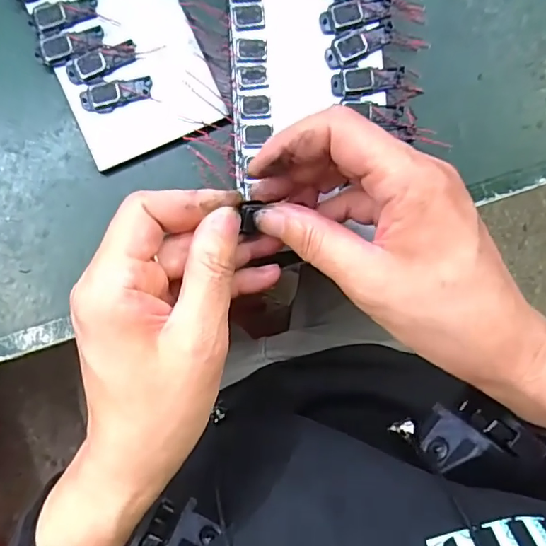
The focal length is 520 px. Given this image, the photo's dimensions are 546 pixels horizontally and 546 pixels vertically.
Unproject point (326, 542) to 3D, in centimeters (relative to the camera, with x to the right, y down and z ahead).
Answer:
(2.1, 10.6, 20.3)

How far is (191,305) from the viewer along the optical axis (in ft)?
0.694

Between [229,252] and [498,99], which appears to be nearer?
[229,252]

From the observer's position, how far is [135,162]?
0.298m

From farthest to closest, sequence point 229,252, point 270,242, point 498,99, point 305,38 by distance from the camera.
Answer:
point 498,99 → point 305,38 → point 270,242 → point 229,252

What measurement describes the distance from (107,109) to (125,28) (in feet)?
0.153

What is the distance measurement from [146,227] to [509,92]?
0.237 metres

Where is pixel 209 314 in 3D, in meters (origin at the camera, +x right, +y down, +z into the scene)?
(-0.026, 0.017, 0.210)

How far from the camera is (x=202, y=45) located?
297 mm

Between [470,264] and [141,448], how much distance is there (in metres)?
0.147

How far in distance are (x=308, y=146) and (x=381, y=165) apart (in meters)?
0.031

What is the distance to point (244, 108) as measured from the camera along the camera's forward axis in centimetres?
27.9

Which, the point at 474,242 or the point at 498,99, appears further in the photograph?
the point at 498,99

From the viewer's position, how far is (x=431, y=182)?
196 millimetres

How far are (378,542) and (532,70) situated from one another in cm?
27.8

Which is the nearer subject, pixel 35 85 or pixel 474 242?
pixel 474 242

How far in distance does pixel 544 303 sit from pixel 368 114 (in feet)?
2.951

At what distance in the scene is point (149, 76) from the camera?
0.293 meters

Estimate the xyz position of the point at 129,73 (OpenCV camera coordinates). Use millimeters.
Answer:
(-81, -113, 292)

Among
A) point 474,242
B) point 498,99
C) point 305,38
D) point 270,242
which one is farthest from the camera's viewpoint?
point 498,99

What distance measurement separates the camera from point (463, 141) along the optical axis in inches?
12.20

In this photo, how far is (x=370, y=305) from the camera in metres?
0.212

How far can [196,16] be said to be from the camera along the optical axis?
29.8cm
